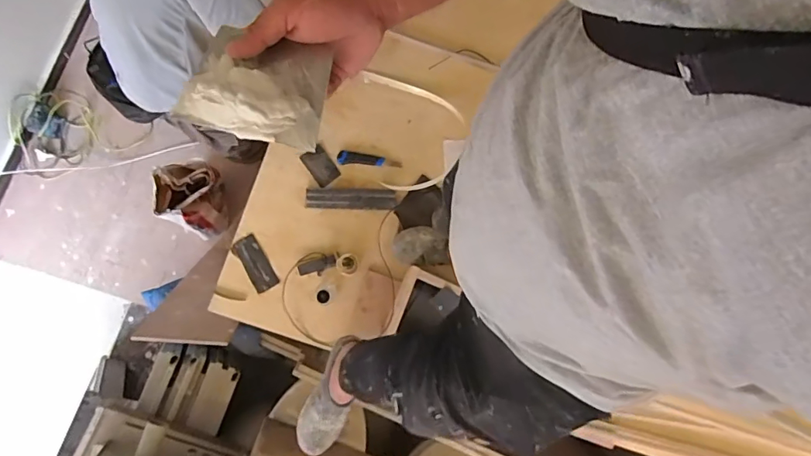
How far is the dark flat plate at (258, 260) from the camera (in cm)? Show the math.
Edge pixels: (240, 238), (271, 289)
Physical size parallel to the image plane ≈ 15.7 cm
Apparent size = √((271 − 240)² + (289 − 238)²) = 60 px
Focal length ≈ 480 px
Depth = focal length × physical size / apparent size = 480 × 15.7 / 60 = 125.6 cm
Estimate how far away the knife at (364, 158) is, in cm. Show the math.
Edge pixels: (336, 160), (401, 162)
Physical size parallel to the image plane ≈ 18.2 cm
Apparent size = √((401 − 336)² + (162 − 160)²) = 65 px
Depth = focal length × physical size / apparent size = 480 × 18.2 / 65 = 134.4 cm
